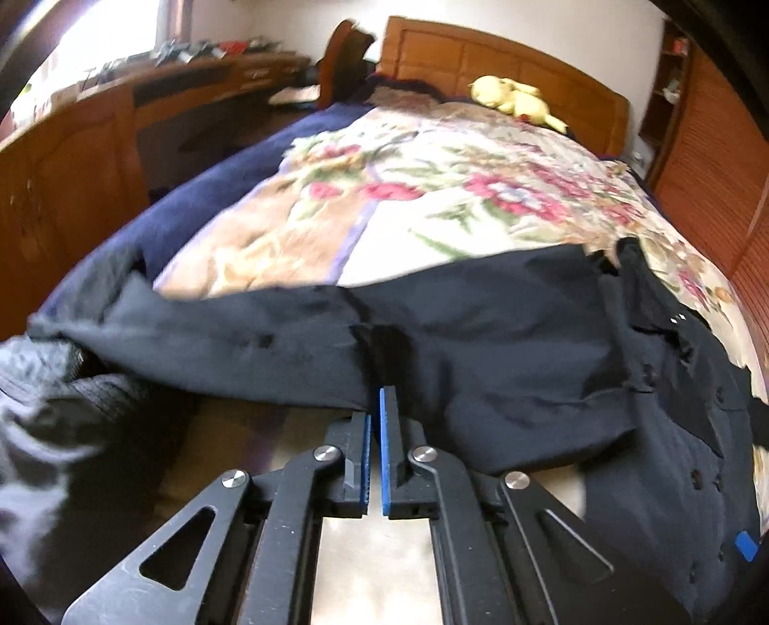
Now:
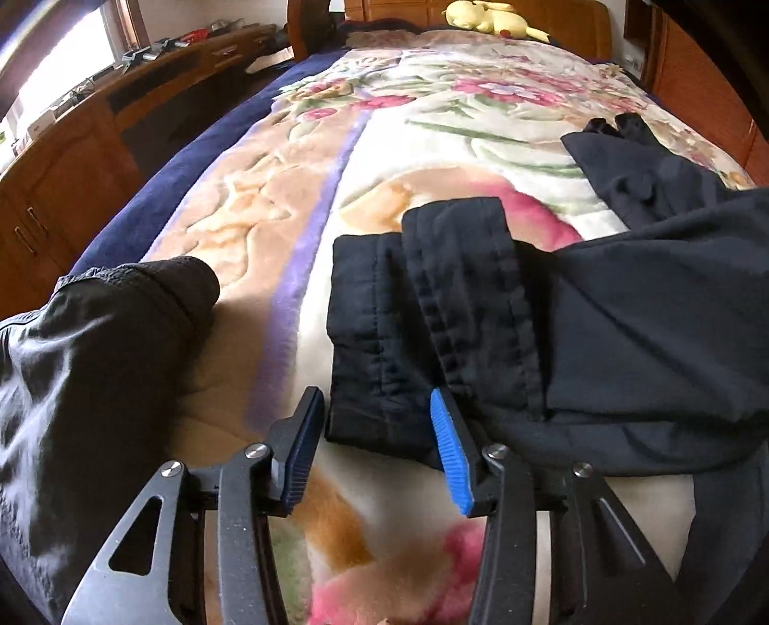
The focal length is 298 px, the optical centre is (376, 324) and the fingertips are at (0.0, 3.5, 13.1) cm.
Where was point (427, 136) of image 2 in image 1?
[426, 257]
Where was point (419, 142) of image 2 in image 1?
[418, 263]
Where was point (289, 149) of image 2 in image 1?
[286, 235]
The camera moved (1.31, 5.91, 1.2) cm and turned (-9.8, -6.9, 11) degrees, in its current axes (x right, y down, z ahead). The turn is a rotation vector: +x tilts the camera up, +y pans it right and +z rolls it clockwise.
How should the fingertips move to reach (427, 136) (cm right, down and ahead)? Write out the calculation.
Same point in image 1: (426, 257)
Lens distortion: too large to triangulate
Estimated depth ≈ 24.2 cm
Right of the camera ≈ 4.8 cm
Down from the camera ≈ -18.0 cm
Offset = (right, down, depth) - fingertips = (4.8, -18.0, 24.2) - (0.0, 3.5, 13.1) = (4.8, -21.5, 11.1) cm
Between the fingers? no
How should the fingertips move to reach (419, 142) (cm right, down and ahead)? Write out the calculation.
Same point in image 1: (418, 263)
Lens distortion: too large to triangulate
Estimated depth ≈ 23.6 cm
Right of the camera ≈ 4.0 cm
Down from the camera ≈ -16.8 cm
Offset = (right, down, depth) - fingertips = (4.0, -16.8, 23.6) - (0.0, 3.5, 13.1) = (4.0, -20.3, 10.5) cm
Between the fingers? no
